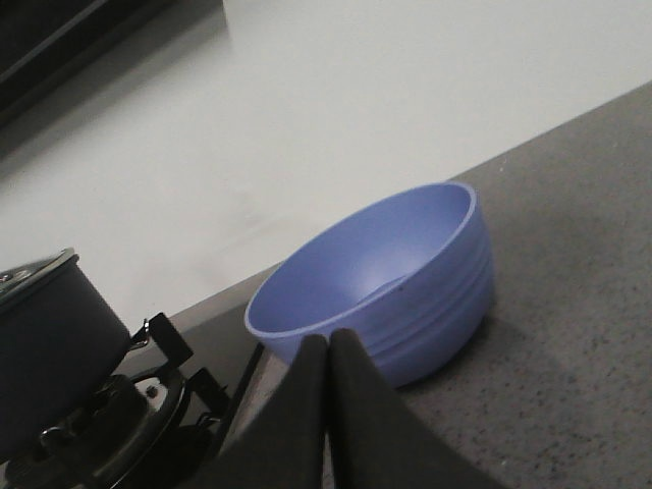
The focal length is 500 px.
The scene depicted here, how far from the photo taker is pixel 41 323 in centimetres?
33.4

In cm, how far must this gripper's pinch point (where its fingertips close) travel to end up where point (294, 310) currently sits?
21.4

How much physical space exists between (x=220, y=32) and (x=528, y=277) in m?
0.421

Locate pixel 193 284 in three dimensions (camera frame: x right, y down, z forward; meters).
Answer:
(-0.181, 0.067, 0.659)

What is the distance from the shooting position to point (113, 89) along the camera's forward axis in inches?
22.74

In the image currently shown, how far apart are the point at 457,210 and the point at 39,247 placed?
58.4 cm

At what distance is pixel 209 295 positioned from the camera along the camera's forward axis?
0.664 metres

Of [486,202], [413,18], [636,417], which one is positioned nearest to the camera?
[636,417]

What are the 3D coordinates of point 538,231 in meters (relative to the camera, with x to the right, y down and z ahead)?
(0.145, -0.001, 0.349)

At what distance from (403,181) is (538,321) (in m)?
0.339

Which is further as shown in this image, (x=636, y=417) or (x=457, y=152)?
(x=457, y=152)

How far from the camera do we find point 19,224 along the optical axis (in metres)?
0.649

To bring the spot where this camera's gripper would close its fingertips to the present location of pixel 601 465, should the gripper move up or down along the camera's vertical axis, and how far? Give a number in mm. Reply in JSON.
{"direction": "down", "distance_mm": 50}

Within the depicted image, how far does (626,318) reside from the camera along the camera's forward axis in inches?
9.18

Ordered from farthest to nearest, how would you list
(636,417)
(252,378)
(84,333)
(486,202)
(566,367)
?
1. (486,202)
2. (252,378)
3. (84,333)
4. (566,367)
5. (636,417)

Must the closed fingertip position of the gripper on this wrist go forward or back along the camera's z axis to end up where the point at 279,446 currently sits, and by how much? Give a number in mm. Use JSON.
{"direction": "back", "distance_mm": 48}

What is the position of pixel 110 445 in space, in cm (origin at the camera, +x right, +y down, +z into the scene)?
(-16.0, 15.5, 36.7)

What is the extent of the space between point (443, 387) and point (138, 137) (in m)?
0.482

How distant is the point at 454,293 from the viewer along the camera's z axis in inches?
9.03

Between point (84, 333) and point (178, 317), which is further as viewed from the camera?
point (178, 317)

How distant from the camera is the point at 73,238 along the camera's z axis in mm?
650

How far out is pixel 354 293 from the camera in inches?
14.00

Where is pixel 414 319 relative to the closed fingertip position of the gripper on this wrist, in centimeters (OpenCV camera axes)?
(3.7, 0.6, 10.6)

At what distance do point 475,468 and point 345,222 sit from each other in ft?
0.978

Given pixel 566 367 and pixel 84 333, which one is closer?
pixel 566 367

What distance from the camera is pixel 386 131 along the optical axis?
0.566 m

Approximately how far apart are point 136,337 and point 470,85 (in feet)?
1.376
